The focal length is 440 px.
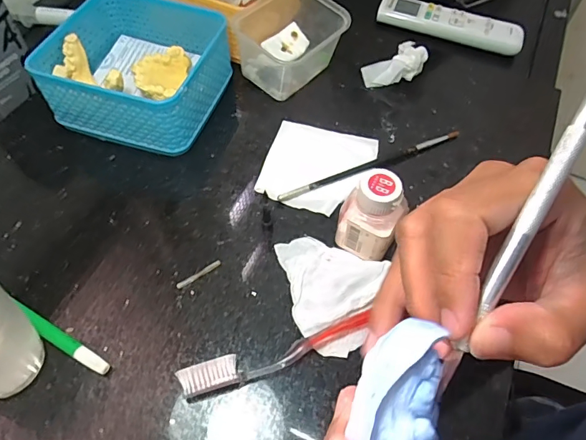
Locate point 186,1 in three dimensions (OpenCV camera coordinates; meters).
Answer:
(-0.100, -0.206, 0.425)

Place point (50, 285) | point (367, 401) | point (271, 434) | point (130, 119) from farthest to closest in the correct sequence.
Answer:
point (130, 119) > point (50, 285) > point (271, 434) > point (367, 401)

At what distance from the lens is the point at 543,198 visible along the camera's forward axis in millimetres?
150

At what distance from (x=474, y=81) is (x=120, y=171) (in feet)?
1.218

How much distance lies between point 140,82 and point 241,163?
113 millimetres

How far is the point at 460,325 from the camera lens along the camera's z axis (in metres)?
0.149

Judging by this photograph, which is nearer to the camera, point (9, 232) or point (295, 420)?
point (295, 420)

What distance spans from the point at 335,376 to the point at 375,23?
0.446 meters

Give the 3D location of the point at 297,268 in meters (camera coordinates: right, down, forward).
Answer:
(0.004, 0.037, 0.336)

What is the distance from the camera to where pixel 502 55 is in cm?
52.4

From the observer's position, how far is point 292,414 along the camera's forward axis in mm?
282

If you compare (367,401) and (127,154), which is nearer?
(367,401)

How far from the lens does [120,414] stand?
0.282m

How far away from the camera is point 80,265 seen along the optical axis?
1.111ft

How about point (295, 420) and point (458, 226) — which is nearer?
point (458, 226)

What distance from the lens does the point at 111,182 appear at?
381 millimetres

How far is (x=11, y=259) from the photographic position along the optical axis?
0.337 meters

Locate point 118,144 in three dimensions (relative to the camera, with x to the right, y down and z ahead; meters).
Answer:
(-0.153, -0.066, 0.402)

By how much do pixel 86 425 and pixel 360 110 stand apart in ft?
1.132

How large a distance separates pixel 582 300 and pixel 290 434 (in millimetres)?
192

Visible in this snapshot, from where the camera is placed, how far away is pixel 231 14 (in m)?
0.413

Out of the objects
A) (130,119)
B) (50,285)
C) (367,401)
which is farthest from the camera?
(130,119)

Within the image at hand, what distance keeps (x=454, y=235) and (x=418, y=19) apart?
464 millimetres
